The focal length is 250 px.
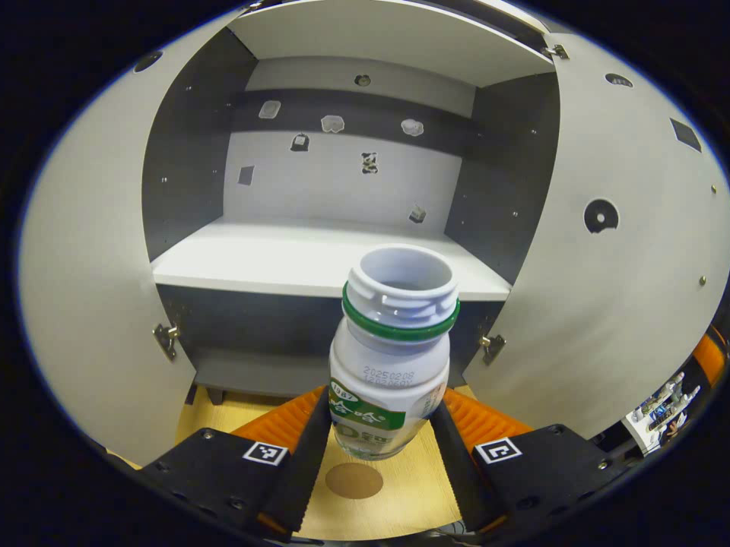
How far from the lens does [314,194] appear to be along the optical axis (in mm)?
456

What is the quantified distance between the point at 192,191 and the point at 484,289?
1.501 feet

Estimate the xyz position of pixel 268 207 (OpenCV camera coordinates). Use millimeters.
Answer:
(-199, -154, 454)

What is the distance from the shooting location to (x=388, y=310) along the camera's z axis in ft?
0.226

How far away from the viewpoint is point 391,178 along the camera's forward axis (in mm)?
459

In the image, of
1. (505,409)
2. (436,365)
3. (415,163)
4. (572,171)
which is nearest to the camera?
(436,365)

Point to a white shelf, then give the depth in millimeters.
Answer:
[305, 261], 300 millimeters

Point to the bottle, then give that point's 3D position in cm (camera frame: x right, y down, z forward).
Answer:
(389, 358), at (0.8, 3.2, 7.6)

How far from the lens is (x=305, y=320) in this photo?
17.47 inches

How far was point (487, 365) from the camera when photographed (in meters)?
0.307

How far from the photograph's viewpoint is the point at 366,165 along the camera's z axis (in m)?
0.439

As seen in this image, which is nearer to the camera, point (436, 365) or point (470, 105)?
point (436, 365)

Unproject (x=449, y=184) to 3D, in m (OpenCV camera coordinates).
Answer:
(0.182, -0.221, 0.477)

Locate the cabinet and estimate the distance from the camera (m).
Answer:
(360,197), 0.472 m

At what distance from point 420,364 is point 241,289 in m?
0.223

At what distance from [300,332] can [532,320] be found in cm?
36.8

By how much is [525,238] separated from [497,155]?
0.615 ft

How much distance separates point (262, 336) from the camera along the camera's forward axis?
0.385 metres

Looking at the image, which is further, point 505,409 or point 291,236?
point 291,236

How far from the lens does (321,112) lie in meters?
0.370
